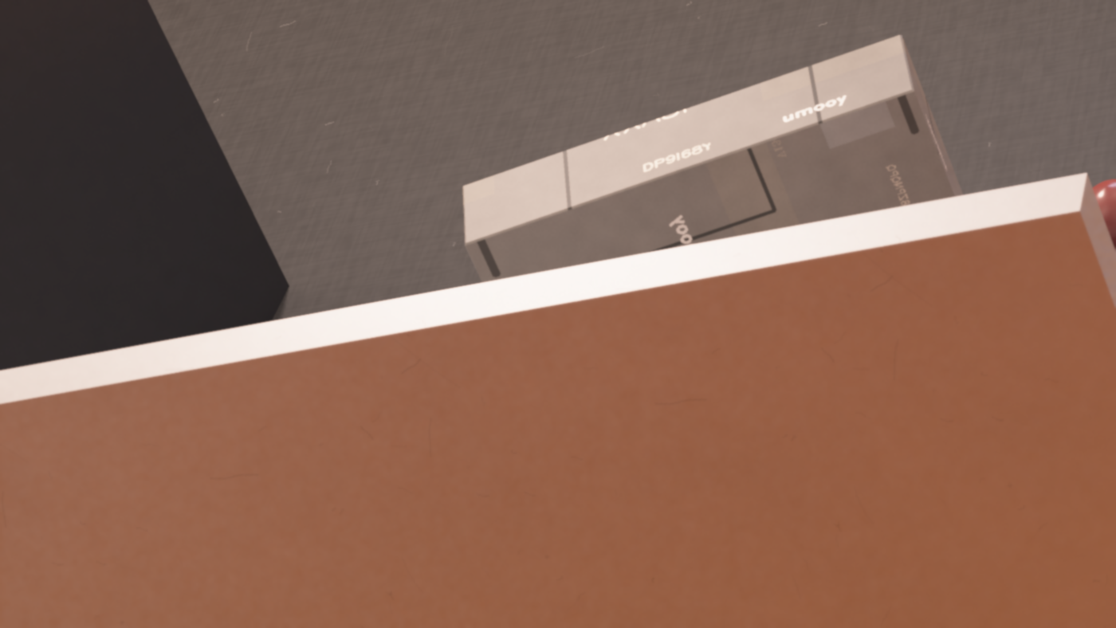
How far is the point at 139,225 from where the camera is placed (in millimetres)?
2361

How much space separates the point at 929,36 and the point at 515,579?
1.064 m

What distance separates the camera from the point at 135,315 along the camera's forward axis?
7.692 feet

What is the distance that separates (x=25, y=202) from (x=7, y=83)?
63mm

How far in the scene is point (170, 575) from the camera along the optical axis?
1.495 meters

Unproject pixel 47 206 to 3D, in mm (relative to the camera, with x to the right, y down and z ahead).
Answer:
(-272, -57, 2277)

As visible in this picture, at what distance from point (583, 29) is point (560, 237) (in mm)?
753

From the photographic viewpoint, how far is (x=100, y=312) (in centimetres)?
231.2

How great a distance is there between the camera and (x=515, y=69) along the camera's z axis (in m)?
2.616

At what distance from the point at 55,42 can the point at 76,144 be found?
2.22 inches

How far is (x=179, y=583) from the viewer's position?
149.6cm

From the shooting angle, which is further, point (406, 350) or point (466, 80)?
point (466, 80)

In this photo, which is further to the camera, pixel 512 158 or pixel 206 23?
pixel 206 23

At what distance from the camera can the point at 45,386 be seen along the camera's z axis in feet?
4.789

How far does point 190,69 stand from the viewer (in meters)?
2.774

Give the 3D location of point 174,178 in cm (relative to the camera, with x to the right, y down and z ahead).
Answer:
(-21.6, -7.7, 240.1)

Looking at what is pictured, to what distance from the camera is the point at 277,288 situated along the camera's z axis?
249.4cm

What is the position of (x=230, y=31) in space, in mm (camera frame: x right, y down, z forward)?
(-214, -185, 2796)

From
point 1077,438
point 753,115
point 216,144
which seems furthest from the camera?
point 216,144

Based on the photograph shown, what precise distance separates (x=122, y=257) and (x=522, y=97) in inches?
13.50

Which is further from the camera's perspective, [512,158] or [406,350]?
[512,158]

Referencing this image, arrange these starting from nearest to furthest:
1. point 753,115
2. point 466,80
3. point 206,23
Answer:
point 753,115
point 466,80
point 206,23

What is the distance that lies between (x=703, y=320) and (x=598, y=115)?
1168 mm
